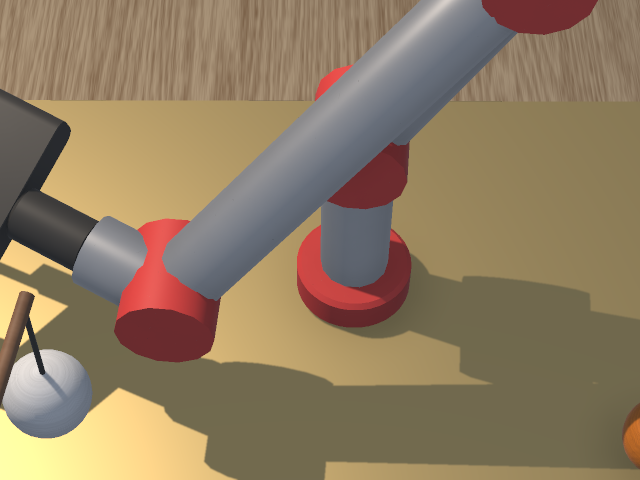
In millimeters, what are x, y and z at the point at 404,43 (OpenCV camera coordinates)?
(55, -129, 913)

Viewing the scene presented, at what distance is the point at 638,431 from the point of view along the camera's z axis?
1.076 m

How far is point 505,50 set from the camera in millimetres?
2270

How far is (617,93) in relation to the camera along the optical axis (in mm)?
2217

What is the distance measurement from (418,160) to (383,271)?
0.163m

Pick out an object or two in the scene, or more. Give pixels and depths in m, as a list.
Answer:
- ball (47, 394): 0.865 m

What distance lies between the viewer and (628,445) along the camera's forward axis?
1085 millimetres

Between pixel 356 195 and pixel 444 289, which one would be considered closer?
pixel 356 195

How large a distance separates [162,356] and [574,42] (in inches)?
55.17

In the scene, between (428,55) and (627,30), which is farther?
(627,30)

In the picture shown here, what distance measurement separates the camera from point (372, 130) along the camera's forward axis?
36.94 inches

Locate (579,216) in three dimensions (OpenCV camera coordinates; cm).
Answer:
(23.4, -2.1, 126.0)

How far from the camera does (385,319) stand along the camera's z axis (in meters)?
1.187

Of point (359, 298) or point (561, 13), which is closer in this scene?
point (561, 13)

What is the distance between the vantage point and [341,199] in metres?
1.055

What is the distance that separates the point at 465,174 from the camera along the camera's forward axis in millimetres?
1287

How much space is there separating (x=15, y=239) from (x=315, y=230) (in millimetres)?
270

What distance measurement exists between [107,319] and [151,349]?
0.503 ft
